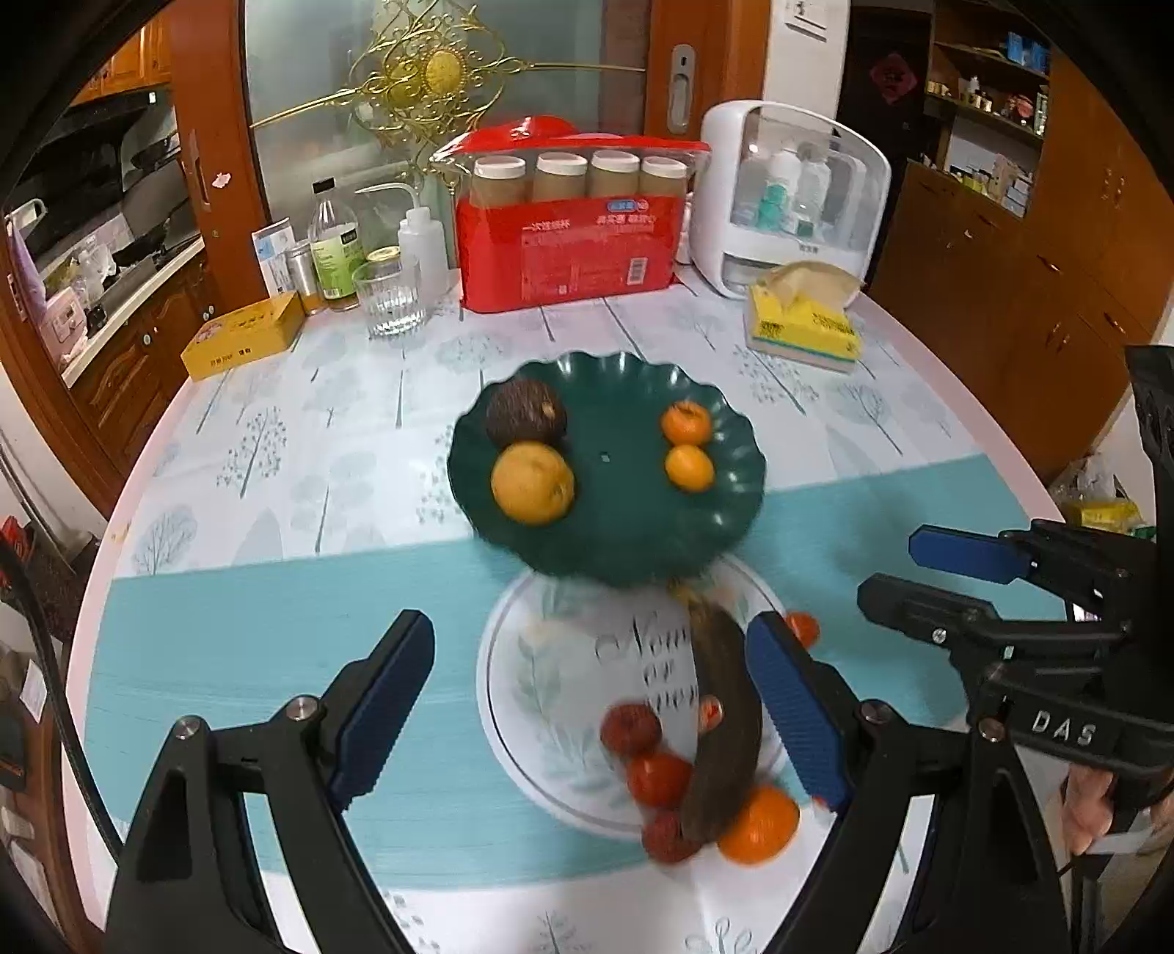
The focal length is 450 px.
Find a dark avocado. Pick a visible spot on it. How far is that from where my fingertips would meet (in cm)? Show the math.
Where the fingertips would meet: pixel (583, 614), depth ≈ 13.1 cm
Dark avocado: pixel (523, 409), depth ≈ 30.2 cm
Forward = object depth − fingertip depth = 30.2 − 13.1 = 17.1 cm
Right of the fingertips ≈ -4.1 cm
Down from the fingertips ≈ -9.5 cm
Total distance = √(forward² + right² + down²) = √(17.1² + (-4.1)² + (-9.5)²) = 20.0 cm
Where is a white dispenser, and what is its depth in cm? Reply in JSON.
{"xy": [841, 190], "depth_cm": 45.0}
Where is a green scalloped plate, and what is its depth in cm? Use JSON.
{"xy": [629, 528], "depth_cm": 31.3}
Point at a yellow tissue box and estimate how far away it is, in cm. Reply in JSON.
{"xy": [258, 329], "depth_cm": 44.5}
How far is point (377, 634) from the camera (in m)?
0.260
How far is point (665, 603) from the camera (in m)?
0.283
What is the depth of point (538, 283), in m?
0.494
